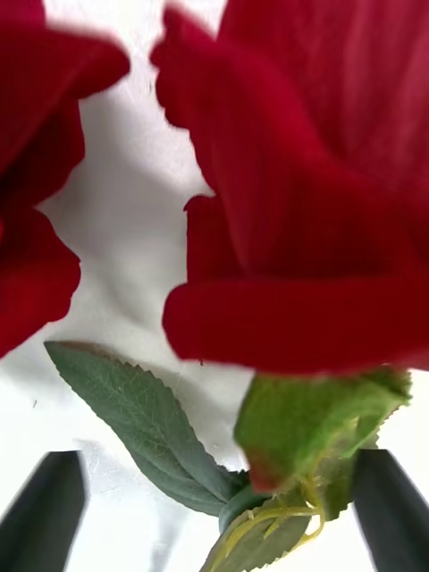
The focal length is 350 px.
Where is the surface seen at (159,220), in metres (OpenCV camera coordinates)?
(-0.011, -0.015, 0.078)

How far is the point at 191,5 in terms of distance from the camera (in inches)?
2.55

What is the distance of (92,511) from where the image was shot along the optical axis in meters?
0.12

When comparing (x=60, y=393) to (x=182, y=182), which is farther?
(x=60, y=393)

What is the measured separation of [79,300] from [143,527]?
3.49 inches

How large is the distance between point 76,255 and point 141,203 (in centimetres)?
2.1

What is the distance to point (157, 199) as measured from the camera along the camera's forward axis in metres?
0.08

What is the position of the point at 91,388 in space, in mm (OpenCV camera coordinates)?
(-32, 27, 95)

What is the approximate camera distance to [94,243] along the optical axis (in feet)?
0.26

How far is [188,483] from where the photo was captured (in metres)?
0.10

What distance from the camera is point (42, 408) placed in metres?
0.10

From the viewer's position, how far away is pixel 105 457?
0.11 metres

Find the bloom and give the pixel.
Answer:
[313,180]

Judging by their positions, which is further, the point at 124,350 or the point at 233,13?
the point at 124,350

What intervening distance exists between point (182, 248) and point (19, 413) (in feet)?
0.22

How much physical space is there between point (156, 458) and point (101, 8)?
106mm

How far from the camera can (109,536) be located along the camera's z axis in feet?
0.40
